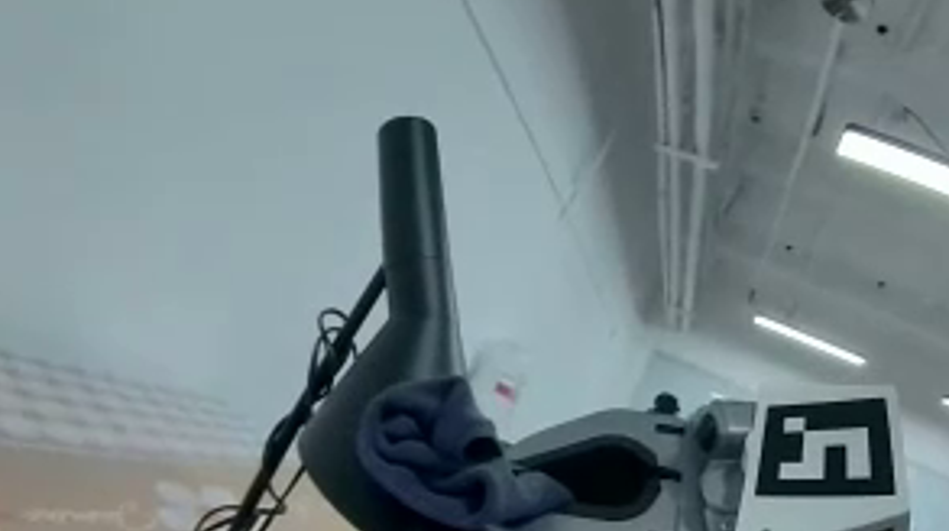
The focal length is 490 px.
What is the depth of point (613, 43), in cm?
245.9
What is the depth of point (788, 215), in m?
4.166
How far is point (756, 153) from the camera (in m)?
3.774
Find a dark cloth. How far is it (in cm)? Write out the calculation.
Pixel: (429, 448)
Edge pixels: (385, 393), (509, 526)
Apparent size = √((509 - 385)² + (526 - 393)²) = 182 px
Real size ≈ 8.1 cm
Distance from the camera = focal length · real size / apparent size = 490 · 8.1 / 182 = 21.8 cm
